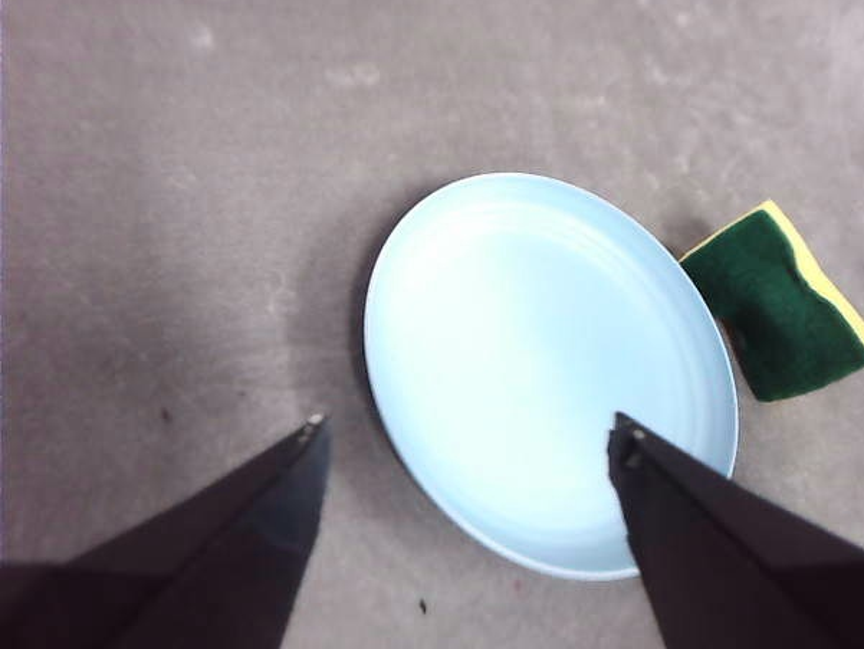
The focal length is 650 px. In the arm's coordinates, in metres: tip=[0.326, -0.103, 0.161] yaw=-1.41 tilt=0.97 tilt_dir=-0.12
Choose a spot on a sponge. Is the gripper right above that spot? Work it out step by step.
Sponge: at (797, 333)
Spot straight below the gripper: (321, 568)
Offset right in the image ≈ 0.236 m
Offset up in the image ≈ 0.129 m
Image right, in the arm's axes = (cos(yaw), sin(yaw)) = (cos(-1.41), sin(-1.41)) = (0.160, -0.987)
Image up, in the arm's axes = (-sin(yaw), cos(yaw)) = (0.987, 0.160)
Move = offset right * image right + offset up * image up = 0.236 * (0.160, -0.987) + 0.129 * (0.987, 0.160) = (0.165, -0.212) m
Target = tip + move = (0.326, -0.103) + (0.165, -0.212) = (0.491, -0.315) m
Length of the move = sqrt(0.165^2 + (-0.212)^2) = 0.269 m
Lined up (within 0.02 m)? 0.269 >= 0.02, so no
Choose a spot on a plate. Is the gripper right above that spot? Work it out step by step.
Plate: at (528, 317)
Spot straight below the gripper: (321, 568)
Offset right in the image ≈ 0.091 m
Offset up in the image ≈ 0.127 m
Image right, in the arm's axes = (cos(yaw), sin(yaw)) = (cos(-1.41), sin(-1.41)) = (0.160, -0.987)
Image up, in the arm's axes = (-sin(yaw), cos(yaw)) = (0.987, 0.160)
Move = offset right * image right + offset up * image up = 0.091 * (0.160, -0.987) + 0.127 * (0.987, 0.160) = (0.140, -0.069) m
Target = tip + move = (0.326, -0.103) + (0.140, -0.069) = (0.466, -0.172) m
Length of the move = sqrt(0.140^2 + (-0.069)^2) = 0.156 m
Lined up (within 0.02 m)? 0.156 >= 0.02, so no
